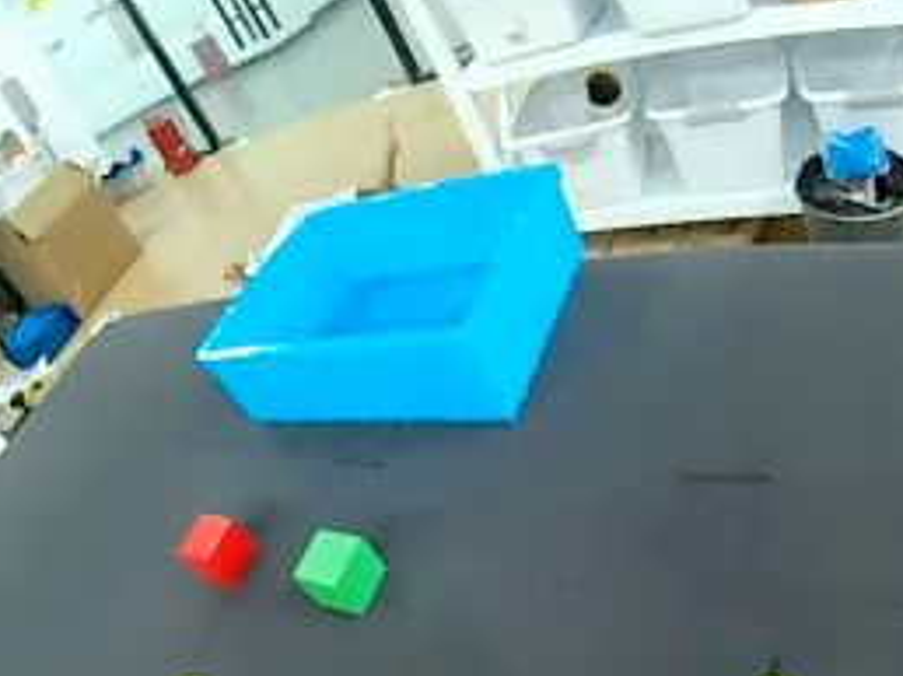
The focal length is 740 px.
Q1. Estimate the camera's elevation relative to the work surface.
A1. 27.5 cm

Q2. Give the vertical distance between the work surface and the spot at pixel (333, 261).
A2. 3.2 cm

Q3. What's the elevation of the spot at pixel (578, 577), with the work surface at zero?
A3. 0.0 cm

